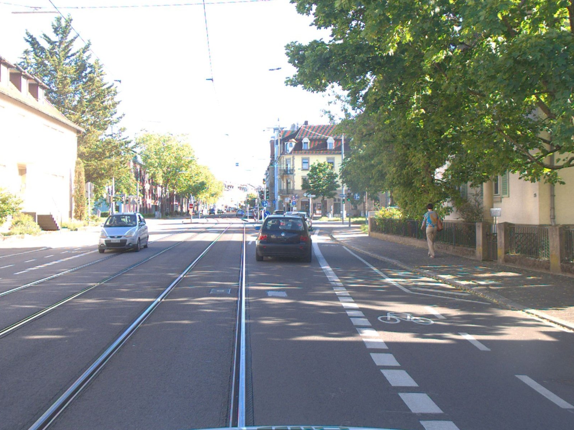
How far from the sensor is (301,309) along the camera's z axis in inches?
364

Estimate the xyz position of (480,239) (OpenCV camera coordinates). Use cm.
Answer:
(605, 74, 1833)

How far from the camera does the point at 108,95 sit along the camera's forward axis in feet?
160

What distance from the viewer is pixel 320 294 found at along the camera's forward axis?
1084cm

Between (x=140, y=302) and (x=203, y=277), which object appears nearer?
(x=140, y=302)

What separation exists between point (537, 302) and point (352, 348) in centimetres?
516

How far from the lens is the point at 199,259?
18392mm

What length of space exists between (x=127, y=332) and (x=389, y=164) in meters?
15.9

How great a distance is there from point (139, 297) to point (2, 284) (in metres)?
4.22

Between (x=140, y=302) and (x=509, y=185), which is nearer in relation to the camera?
(x=140, y=302)

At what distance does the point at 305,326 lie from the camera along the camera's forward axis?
776 cm

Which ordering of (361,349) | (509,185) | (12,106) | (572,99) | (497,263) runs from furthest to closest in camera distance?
(12,106) > (509,185) > (497,263) > (572,99) > (361,349)

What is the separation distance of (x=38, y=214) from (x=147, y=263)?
18857 millimetres

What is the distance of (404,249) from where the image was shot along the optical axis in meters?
22.5

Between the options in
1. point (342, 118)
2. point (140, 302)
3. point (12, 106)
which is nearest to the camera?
point (140, 302)

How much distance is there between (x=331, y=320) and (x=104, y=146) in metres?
46.2

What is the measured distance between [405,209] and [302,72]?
46.2 ft

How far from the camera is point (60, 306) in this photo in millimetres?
9367

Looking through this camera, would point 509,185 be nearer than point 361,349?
No

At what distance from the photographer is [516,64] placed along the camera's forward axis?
8.85 meters

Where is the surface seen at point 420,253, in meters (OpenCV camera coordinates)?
(4.72, 1.28, 20.56)

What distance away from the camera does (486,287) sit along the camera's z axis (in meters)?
11.7

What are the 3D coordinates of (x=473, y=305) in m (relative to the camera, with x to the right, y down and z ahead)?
(3.18, 1.48, 9.98)
